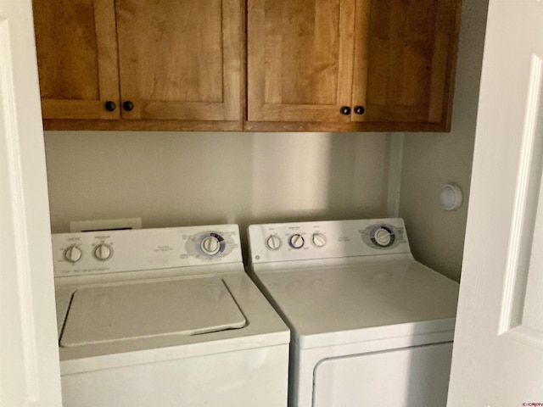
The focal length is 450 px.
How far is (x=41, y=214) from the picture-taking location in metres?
0.84

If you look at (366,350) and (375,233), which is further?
(375,233)

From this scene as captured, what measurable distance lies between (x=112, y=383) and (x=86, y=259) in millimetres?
581

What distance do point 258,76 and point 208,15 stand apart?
23 centimetres

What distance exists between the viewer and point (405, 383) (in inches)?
54.1

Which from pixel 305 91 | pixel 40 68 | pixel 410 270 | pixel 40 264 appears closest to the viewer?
pixel 40 264

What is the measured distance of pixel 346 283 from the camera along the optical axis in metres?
1.64

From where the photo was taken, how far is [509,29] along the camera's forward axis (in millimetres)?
918

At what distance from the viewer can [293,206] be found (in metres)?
1.96

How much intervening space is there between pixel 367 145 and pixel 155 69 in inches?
40.3

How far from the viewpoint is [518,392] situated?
3.17 feet

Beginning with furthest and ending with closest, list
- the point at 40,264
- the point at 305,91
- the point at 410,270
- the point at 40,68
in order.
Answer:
the point at 410,270 > the point at 305,91 > the point at 40,68 > the point at 40,264

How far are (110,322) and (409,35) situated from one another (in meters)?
1.33

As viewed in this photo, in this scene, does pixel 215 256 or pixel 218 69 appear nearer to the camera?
pixel 218 69

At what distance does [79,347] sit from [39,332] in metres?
0.34

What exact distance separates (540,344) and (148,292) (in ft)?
3.68

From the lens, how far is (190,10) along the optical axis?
135cm

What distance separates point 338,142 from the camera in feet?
6.45

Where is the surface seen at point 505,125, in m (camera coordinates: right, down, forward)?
(0.48, -0.16, 0.94)

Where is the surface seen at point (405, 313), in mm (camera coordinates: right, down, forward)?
(416, 342, 1416)

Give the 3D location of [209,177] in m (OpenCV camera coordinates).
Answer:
(-0.25, -0.10, 1.83)

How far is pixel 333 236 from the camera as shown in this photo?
1.86m

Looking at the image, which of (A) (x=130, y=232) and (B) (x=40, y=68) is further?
(A) (x=130, y=232)
